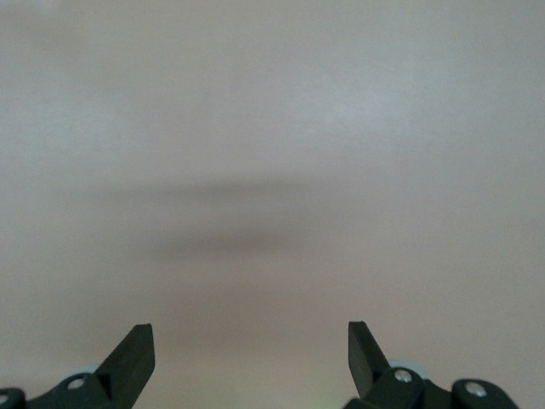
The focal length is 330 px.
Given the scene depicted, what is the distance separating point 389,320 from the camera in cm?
62.0

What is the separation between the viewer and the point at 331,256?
60.8 centimetres

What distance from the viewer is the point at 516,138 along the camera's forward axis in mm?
537

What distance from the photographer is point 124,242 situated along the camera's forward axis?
64.5 cm

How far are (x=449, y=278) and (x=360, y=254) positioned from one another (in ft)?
0.552

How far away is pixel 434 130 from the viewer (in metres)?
0.548

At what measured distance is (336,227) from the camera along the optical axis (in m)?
0.597

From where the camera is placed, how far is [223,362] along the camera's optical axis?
2.212 ft

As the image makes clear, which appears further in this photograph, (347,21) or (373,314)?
(373,314)

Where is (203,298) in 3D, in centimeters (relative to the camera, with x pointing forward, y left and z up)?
(65.1, 13.5, -18.5)

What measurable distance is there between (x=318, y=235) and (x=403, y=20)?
38.1 centimetres

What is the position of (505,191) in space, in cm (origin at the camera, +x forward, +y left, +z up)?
(55.5, -39.6, 2.2)

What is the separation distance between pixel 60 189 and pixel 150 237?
0.653 ft

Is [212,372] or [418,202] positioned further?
[212,372]

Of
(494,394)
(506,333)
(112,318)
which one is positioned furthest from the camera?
(112,318)

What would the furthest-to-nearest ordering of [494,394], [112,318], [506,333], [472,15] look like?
1. [112,318]
2. [506,333]
3. [472,15]
4. [494,394]

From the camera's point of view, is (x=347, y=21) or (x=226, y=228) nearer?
(x=347, y=21)

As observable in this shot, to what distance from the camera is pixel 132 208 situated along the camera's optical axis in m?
0.630

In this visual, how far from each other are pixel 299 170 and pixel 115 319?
48.6 cm

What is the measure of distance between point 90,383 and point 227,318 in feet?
1.892

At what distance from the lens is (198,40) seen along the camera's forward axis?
1.834 ft

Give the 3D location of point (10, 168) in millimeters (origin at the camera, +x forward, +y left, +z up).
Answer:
(639, 508, 70)

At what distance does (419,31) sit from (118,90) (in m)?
0.519
